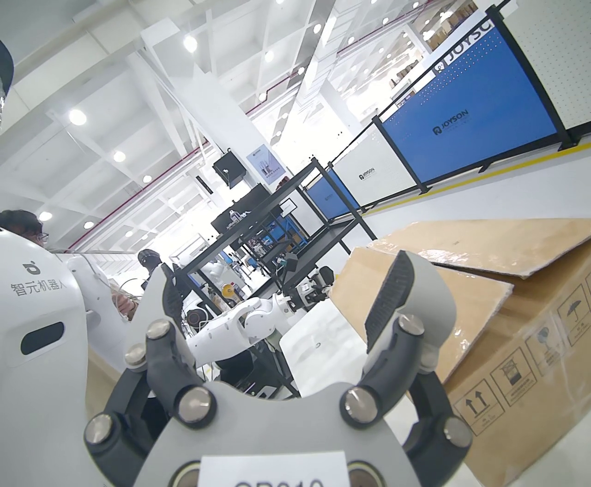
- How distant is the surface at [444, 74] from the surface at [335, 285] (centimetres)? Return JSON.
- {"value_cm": 256.0}
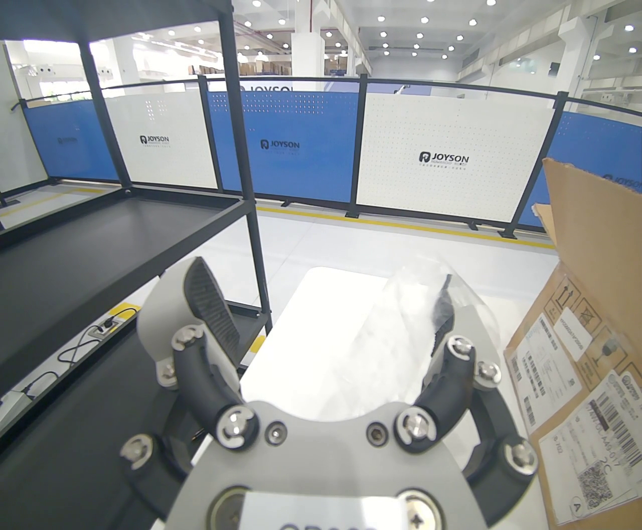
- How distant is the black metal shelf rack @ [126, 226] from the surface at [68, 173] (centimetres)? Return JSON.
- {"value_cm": 404.7}
